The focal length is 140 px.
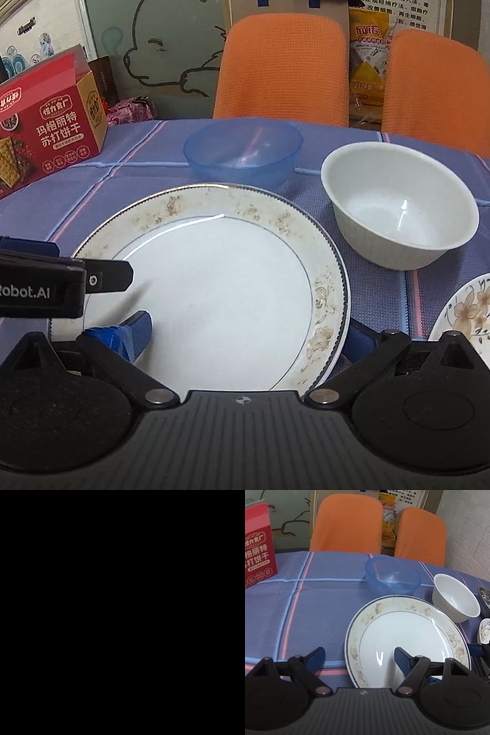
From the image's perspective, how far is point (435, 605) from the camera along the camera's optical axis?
0.756 feet

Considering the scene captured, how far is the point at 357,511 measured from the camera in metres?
0.560

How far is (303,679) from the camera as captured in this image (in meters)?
0.066

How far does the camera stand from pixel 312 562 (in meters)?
0.272

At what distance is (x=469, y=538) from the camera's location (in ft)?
2.132

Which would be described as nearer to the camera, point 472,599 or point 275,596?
point 275,596

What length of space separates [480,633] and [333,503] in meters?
0.766

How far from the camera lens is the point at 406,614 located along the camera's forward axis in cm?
19.1

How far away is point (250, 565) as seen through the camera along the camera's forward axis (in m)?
0.174

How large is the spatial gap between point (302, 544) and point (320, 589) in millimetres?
1179

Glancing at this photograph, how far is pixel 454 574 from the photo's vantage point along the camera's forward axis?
37.3 centimetres

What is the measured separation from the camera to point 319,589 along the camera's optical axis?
0.222 meters

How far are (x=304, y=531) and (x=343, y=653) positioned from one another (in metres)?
1.266

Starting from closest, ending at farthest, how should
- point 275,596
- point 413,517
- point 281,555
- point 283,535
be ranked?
point 275,596 → point 281,555 → point 413,517 → point 283,535

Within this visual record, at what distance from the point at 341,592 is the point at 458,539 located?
1.002 meters

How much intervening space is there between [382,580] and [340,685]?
0.204 meters

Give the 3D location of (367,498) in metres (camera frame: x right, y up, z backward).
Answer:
(0.003, 0.568, -0.529)

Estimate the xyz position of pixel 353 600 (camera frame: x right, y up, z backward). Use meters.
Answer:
(-0.022, 0.018, -0.219)

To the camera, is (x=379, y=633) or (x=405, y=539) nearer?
(x=379, y=633)

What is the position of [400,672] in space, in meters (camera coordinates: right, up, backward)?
(0.038, -0.068, -0.146)

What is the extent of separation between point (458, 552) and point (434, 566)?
67.9 centimetres

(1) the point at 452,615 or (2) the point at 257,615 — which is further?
(1) the point at 452,615

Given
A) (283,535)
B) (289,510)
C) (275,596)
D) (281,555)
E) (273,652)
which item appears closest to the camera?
(273,652)
